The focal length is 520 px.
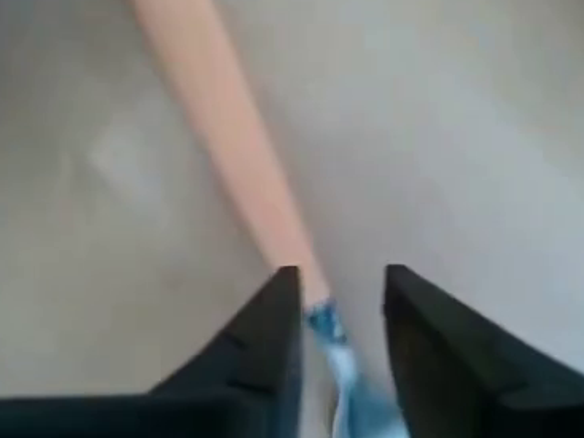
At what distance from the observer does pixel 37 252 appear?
0.134 meters

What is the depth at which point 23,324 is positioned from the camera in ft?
0.440

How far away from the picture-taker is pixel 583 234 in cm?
15.1

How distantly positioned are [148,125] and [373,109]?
0.202ft

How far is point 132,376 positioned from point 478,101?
0.400 ft

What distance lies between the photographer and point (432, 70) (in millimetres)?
146

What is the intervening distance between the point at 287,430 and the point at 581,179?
4.74 inches

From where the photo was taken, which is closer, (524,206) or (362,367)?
(362,367)

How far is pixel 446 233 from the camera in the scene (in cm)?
14.7

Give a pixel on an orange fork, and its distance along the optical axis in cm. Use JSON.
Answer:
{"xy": [255, 183], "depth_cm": 12.5}

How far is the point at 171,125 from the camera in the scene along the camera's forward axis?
0.448 ft

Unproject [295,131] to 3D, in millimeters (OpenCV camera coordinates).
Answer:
(1, -24, 142)

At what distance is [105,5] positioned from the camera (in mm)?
136

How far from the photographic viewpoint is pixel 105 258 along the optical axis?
0.136 m

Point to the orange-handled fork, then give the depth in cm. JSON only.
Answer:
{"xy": [233, 145], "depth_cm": 12.3}

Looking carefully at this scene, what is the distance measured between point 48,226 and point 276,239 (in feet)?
0.200

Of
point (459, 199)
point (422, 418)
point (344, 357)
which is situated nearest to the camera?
point (422, 418)

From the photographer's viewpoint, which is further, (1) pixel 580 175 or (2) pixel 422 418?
(1) pixel 580 175

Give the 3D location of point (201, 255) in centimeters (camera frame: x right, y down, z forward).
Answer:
(-2.4, 1.0, 13.8)
